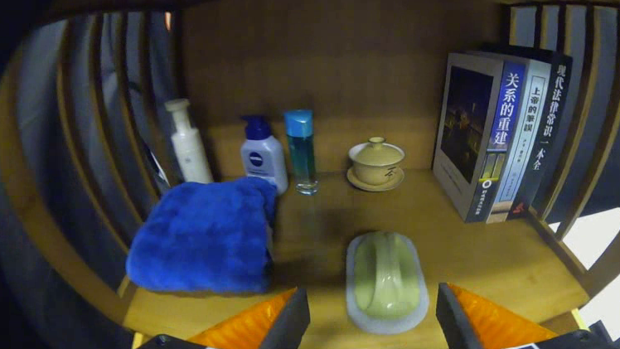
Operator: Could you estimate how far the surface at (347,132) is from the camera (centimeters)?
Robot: About 44.0 centimeters
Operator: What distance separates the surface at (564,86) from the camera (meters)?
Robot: About 0.194 meters
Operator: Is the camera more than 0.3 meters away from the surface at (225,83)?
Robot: Yes
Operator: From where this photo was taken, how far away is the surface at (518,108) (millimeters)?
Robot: About 225 millimeters
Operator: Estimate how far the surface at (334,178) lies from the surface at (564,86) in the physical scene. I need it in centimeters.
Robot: About 38.4 centimeters
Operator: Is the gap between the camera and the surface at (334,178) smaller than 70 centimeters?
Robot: Yes
